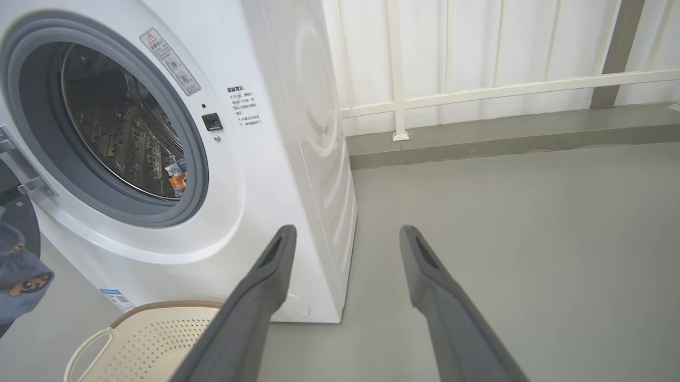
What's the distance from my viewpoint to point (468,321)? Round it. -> 6 centimetres
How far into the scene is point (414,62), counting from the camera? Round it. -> 98 centimetres
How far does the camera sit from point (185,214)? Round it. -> 43 centimetres
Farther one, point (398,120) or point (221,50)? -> point (398,120)
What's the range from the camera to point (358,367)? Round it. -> 46 centimetres
